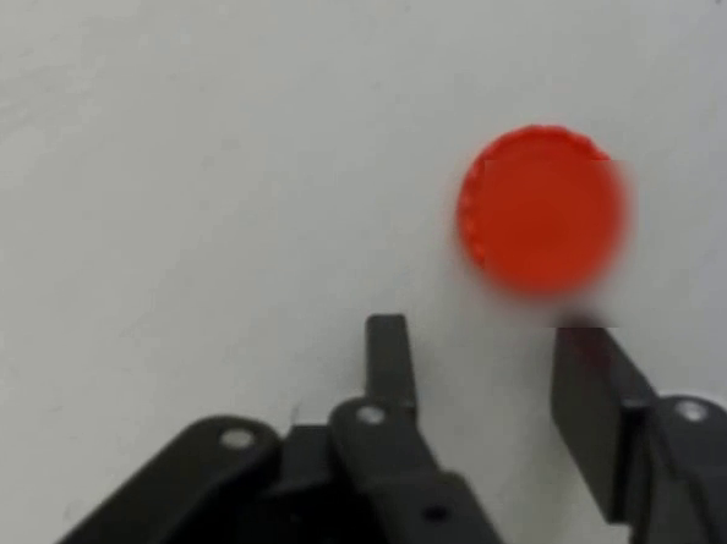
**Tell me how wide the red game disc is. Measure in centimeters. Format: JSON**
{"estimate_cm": 3.2}

